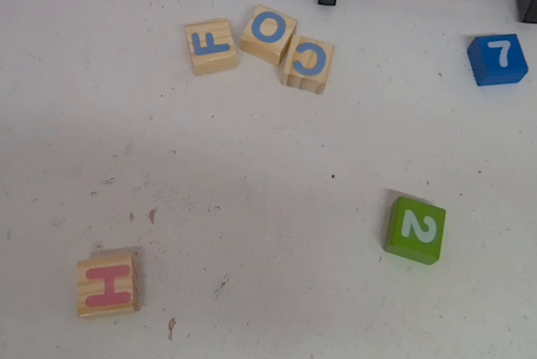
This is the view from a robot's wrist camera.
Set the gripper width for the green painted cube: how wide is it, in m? 0.031 m.
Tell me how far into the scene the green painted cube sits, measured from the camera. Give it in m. 0.274 m.
